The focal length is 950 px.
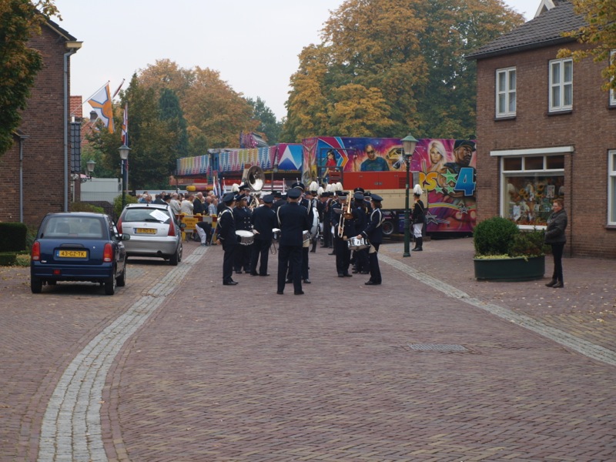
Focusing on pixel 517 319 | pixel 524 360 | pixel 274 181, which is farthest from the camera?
pixel 274 181

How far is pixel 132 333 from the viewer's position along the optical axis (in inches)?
486

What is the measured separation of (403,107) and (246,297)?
145 ft

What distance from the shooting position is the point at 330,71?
60000 millimetres

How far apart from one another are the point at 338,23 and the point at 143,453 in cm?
5541

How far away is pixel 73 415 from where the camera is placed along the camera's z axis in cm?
750

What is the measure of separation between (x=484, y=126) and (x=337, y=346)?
2131cm

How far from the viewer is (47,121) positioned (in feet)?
113

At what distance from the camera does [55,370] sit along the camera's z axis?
31.0ft

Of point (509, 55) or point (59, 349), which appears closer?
point (59, 349)

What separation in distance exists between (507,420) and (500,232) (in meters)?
13.1

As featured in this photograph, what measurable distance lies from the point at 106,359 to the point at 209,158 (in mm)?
50301

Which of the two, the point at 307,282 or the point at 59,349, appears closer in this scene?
the point at 59,349

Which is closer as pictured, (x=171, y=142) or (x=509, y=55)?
(x=509, y=55)

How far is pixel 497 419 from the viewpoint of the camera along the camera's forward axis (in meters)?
7.29

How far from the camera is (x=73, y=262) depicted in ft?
54.2

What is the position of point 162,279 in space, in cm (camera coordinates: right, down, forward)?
(-319, 105, 2083)

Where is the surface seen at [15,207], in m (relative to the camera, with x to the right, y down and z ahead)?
(-10.26, -0.82, 33.47)

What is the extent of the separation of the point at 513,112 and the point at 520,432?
2407cm

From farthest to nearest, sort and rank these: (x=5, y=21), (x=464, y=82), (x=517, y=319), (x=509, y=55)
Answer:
(x=464, y=82) > (x=509, y=55) > (x=5, y=21) > (x=517, y=319)

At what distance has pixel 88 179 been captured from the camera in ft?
185

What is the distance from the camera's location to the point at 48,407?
25.4 feet

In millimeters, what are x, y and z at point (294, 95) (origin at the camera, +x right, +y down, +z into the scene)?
(-860, -8620, 60812)
